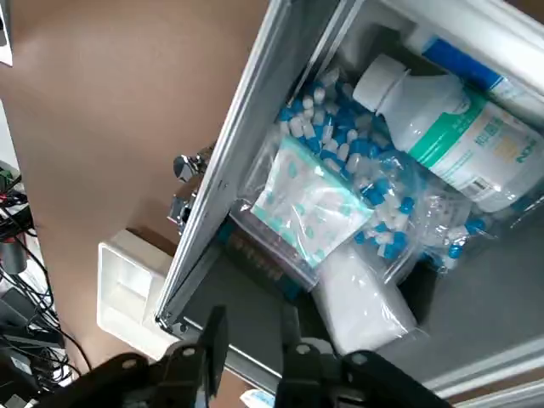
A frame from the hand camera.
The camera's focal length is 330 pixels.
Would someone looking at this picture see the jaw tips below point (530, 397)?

no

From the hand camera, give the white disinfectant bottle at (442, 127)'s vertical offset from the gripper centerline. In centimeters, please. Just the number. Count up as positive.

9.1

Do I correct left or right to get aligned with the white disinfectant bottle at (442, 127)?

right

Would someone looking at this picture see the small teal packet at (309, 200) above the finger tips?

yes

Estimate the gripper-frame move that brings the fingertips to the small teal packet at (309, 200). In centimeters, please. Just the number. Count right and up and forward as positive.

[3.1, 5.2, 5.2]

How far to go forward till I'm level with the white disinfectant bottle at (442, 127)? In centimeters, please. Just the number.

1.5

